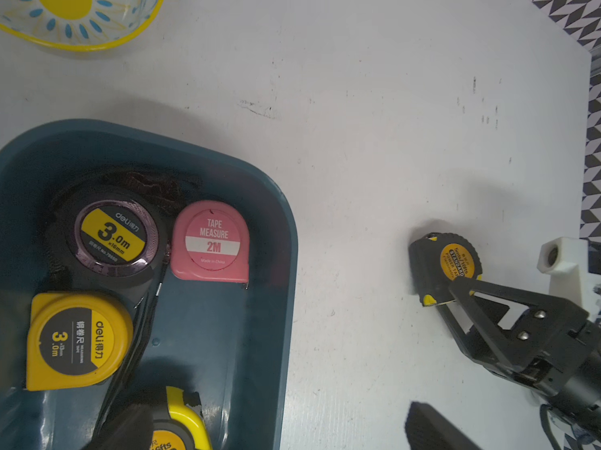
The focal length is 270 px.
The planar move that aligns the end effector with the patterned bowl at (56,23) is 5.3 in to the left and 5.3 in up.
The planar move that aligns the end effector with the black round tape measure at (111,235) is 3.6 in to the left and 0.9 in up.
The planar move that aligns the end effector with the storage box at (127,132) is 2.9 in to the left and 3.1 in up.
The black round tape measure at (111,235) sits 6.6 in from the camera.
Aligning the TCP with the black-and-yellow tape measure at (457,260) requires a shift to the right.
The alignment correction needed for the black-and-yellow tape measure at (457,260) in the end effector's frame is 8.6 in to the right and 2.1 in down.
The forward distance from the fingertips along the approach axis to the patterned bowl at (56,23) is 6.3 in.
